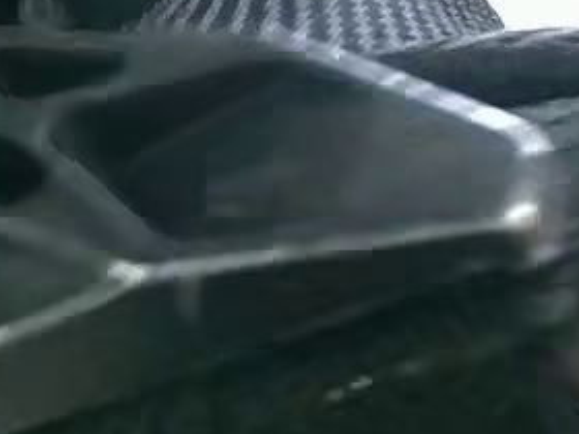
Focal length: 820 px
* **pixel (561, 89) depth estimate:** 2.6 inches.
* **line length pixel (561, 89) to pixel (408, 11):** 1.0 inches.
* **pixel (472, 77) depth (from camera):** 2.6 inches.
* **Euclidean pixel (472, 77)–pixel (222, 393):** 1.3 inches.
